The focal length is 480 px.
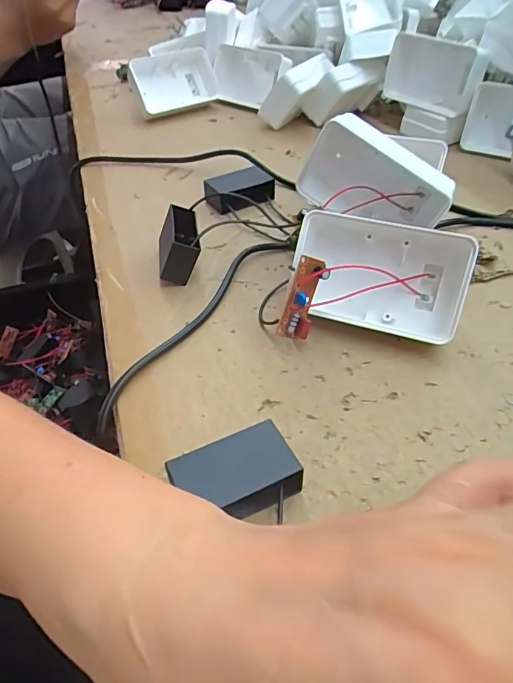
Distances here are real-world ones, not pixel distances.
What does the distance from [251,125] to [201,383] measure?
0.37 m

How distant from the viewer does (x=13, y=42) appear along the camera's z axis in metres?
0.68

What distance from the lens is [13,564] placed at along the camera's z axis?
5.28 inches

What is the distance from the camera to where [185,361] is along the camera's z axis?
10.18 inches

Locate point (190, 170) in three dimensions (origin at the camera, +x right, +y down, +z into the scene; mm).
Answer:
(-59, -153, 428)

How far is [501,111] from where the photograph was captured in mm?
427

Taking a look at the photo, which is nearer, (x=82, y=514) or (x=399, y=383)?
(x=82, y=514)

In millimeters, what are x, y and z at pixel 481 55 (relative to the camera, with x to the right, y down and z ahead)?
(189, -241, 404)

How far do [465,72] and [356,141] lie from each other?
21.0 centimetres

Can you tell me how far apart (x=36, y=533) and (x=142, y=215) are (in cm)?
28.4

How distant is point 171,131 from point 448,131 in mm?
285

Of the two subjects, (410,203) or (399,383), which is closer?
(399,383)

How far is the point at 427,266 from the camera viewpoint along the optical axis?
0.27 m

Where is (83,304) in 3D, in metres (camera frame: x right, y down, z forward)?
(-0.272, -0.059, 0.754)

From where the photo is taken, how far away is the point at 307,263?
0.827 ft

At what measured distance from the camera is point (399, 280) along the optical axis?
0.26 metres

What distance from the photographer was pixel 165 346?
0.866ft

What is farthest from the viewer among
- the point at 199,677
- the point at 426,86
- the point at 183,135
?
the point at 183,135

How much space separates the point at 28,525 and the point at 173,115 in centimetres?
49.5

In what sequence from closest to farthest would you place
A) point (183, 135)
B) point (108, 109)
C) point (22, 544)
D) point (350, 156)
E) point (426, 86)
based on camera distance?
point (22, 544)
point (350, 156)
point (426, 86)
point (183, 135)
point (108, 109)

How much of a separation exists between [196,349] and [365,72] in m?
0.37

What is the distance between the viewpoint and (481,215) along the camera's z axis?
13.79 inches
